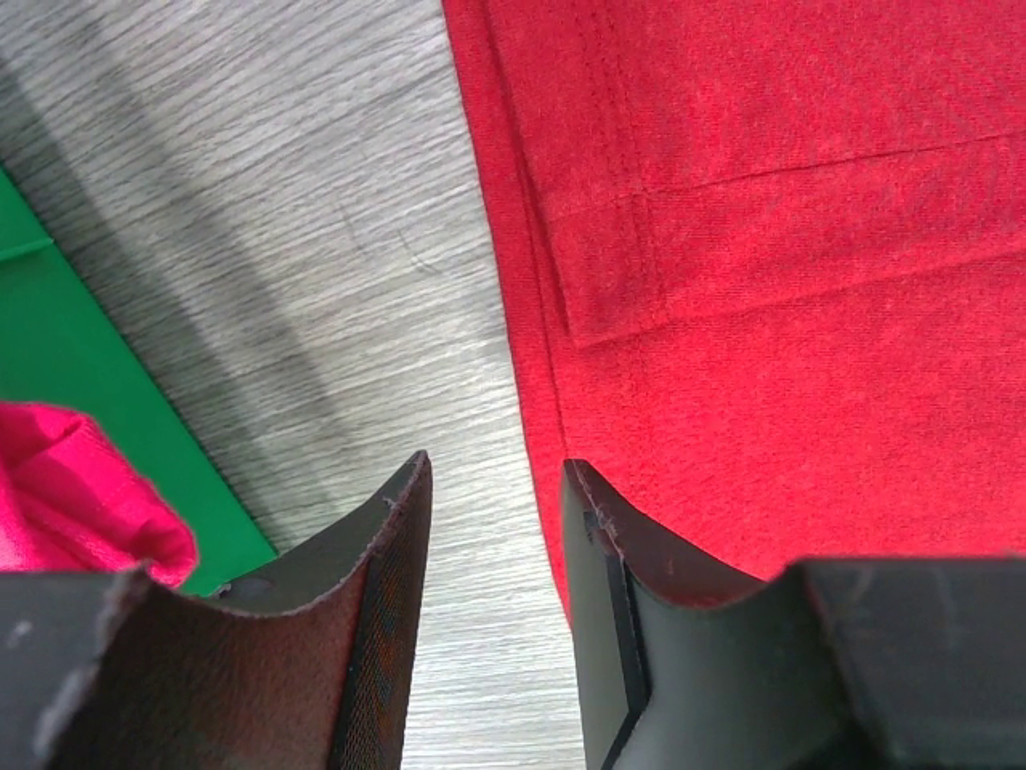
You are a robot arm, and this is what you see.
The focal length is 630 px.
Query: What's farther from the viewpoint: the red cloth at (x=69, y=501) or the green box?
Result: That would be the green box.
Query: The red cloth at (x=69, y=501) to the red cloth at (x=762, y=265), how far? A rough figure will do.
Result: About 7 inches, straight-line.
